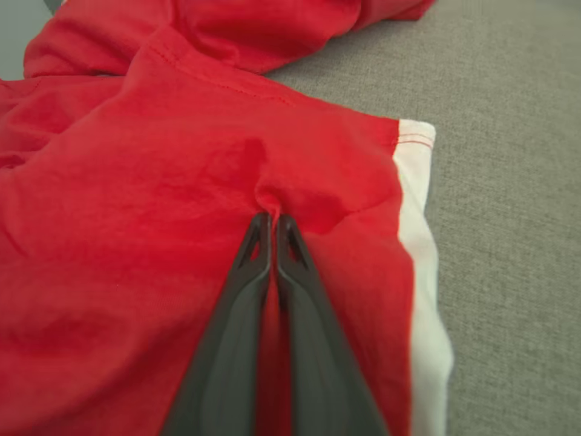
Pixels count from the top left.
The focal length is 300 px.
Please report the distance between the lens and the spot at 36,125. A rough figure will do. Looks like 13 centimeters.
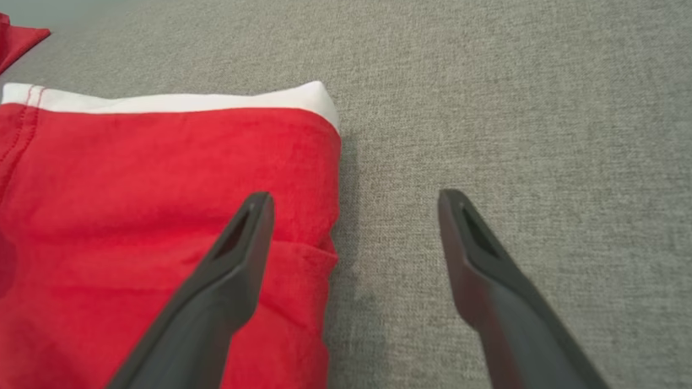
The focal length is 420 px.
Please report the distance between the lens and the spot at 520,119. A rough figure will do. Looks like 16 centimeters.
